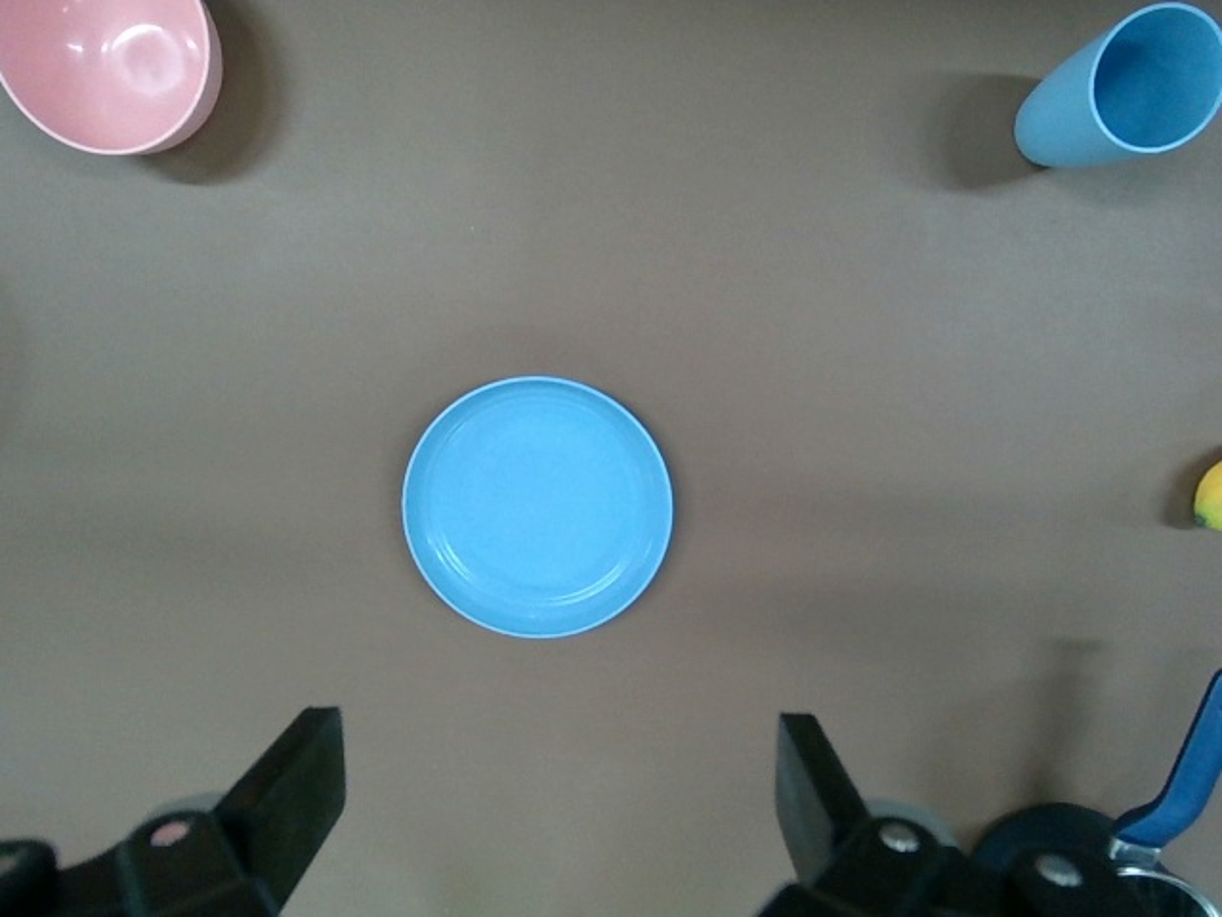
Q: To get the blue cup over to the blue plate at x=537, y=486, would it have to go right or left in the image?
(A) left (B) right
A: A
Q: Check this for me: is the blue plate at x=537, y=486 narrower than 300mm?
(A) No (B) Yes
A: B
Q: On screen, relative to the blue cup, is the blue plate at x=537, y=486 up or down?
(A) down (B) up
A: A
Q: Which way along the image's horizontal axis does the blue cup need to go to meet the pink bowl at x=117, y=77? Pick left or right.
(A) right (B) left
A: B
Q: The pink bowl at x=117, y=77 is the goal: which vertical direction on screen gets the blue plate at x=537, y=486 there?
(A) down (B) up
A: B
